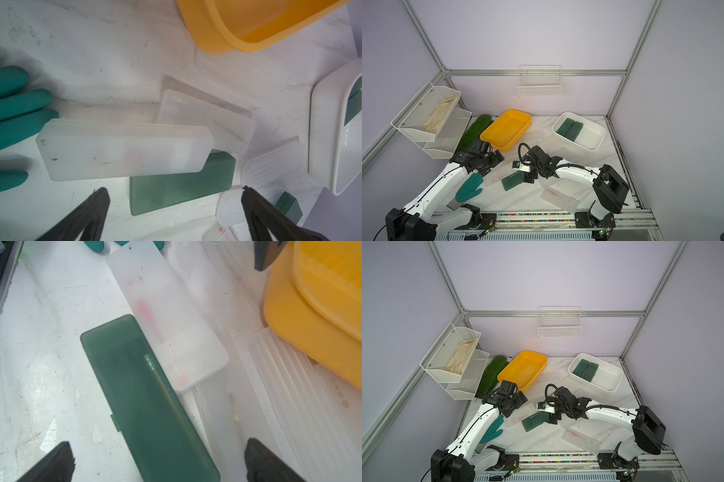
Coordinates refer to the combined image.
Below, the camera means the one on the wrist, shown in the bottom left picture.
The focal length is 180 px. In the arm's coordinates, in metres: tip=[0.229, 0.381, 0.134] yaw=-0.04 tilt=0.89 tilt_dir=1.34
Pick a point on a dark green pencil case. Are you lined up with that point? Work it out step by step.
Dark green pencil case: at (149, 413)
Going straight down, the gripper lands at: (134, 440)
Error right in the picture ≈ 0.015 m
Error up in the picture ≈ 0.026 m
Picture right, in the arm's axes = (cos(yaw), sin(yaw)) = (cos(-0.04), sin(-0.04)) = (0.999, -0.040)
Picture up, in the arm's axes = (-sin(yaw), cos(yaw)) = (0.040, 0.999)
Move = error right * picture right + error up * picture up = 0.015 * (0.999, -0.040) + 0.026 * (0.040, 0.999) = (0.016, 0.025) m
New position = tip + move = (0.229, 0.381) + (0.016, 0.025) = (0.245, 0.406) m
Length of the move = sqrt(0.016^2 + 0.025^2) = 0.030 m
Lined up (within 0.02 m)? 0.030 >= 0.02, so no
